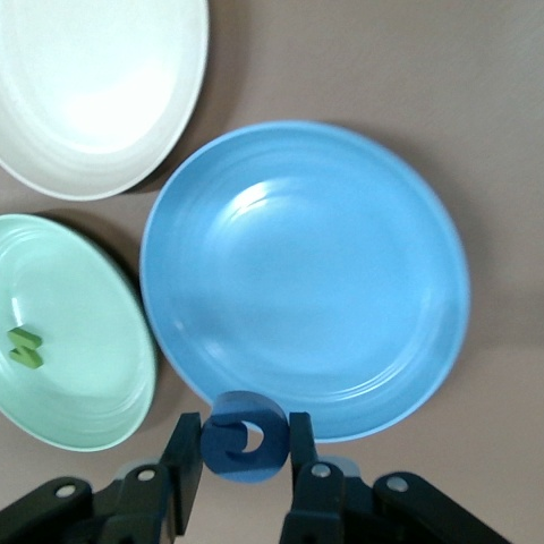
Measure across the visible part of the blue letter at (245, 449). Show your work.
Real size ≈ 3.0 cm
Endpoints: (245, 391), (245, 482)
Size in the image = 482 − 391 = 91 px
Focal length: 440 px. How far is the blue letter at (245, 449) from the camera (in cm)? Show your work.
Depth = focal length × real size / size in the image = 440 × 3.0 / 91 = 14.5 cm
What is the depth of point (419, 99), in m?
0.229
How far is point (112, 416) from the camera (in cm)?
36.1
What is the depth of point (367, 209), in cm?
24.9
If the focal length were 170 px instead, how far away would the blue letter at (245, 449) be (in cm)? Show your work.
Depth = focal length × real size / size in the image = 170 × 3.0 / 91 = 5.6 cm
